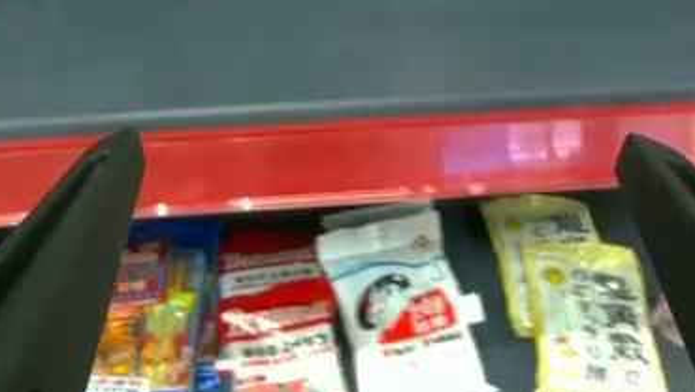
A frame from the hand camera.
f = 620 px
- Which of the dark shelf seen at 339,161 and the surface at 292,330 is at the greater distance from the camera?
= surface at 292,330
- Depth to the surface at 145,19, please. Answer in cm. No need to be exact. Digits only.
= 36
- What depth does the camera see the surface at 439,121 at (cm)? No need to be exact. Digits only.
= 30
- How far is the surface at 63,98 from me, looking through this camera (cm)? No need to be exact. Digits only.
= 30
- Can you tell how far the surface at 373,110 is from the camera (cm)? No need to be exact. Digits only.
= 30
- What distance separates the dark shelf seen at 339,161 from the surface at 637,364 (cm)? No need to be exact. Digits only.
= 50
